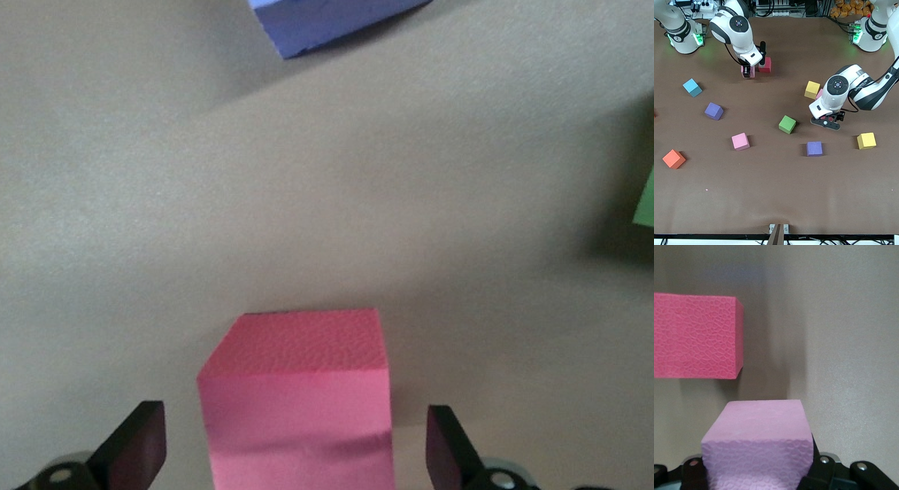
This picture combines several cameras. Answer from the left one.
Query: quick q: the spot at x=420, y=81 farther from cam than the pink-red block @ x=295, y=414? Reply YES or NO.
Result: YES.
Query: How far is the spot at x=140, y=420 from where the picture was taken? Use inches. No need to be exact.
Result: ~5 inches.
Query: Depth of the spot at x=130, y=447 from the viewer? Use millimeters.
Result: ~122 millimeters.
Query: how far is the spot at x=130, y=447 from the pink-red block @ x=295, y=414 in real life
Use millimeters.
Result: ~47 millimeters.
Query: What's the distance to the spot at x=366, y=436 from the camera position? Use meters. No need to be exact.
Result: ~0.13 meters.
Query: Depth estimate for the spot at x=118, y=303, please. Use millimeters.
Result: ~198 millimeters.
